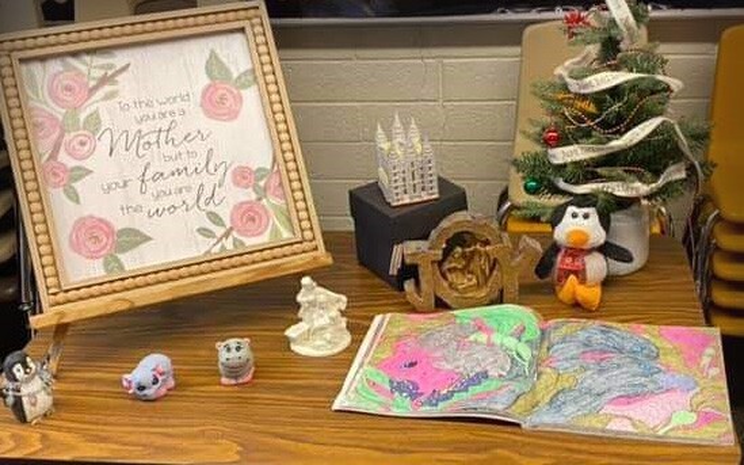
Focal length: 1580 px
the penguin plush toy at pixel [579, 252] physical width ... 12 centimetres
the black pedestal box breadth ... 14 centimetres
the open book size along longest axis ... 49 centimetres
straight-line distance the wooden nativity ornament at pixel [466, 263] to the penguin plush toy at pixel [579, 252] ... 16 centimetres
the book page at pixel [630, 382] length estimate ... 24 centimetres
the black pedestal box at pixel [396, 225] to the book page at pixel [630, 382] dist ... 44 centimetres
